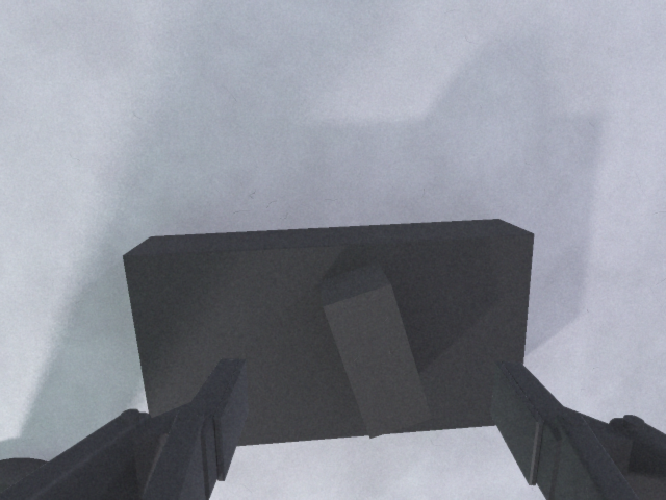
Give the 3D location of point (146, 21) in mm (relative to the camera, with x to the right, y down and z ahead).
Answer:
(-97, -119, 229)

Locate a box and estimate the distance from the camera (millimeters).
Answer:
[290,334], 232 millimeters

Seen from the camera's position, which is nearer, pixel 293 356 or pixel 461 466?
pixel 293 356

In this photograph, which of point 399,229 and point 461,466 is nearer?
point 399,229

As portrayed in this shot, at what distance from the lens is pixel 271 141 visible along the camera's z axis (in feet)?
0.816

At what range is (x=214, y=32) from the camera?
23.3 centimetres

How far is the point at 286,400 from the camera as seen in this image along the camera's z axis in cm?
24.2

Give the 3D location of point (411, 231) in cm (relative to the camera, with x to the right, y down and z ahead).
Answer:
(4.3, -1.0, 24.3)

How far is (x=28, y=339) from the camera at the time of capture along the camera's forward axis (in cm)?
26.8

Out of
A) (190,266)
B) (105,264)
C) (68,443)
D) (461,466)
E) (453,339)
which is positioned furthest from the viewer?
(461,466)

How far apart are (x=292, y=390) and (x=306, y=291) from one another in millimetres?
58

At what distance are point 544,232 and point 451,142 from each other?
0.084 m

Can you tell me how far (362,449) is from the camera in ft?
1.003

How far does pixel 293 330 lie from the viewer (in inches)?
9.13

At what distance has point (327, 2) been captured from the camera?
0.764ft

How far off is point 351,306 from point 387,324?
0.019m

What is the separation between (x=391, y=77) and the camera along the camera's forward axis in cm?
24.5

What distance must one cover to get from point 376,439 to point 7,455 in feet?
0.797
